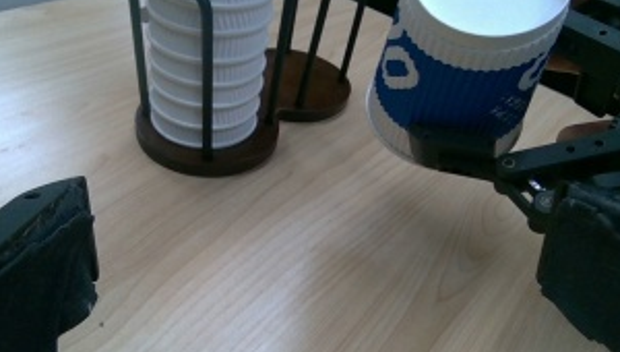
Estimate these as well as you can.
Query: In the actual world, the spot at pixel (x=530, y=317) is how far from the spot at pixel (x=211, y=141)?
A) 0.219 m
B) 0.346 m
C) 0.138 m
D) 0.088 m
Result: A) 0.219 m
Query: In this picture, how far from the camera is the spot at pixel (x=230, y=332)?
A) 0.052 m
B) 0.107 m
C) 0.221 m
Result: C) 0.221 m
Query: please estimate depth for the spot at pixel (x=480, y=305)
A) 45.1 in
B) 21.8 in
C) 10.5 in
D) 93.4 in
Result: C) 10.5 in
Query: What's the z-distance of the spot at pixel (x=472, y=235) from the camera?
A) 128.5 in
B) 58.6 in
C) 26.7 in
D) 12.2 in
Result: D) 12.2 in
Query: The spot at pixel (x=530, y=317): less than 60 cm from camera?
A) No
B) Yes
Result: B) Yes
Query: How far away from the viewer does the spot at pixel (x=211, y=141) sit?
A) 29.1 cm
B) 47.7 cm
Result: A) 29.1 cm
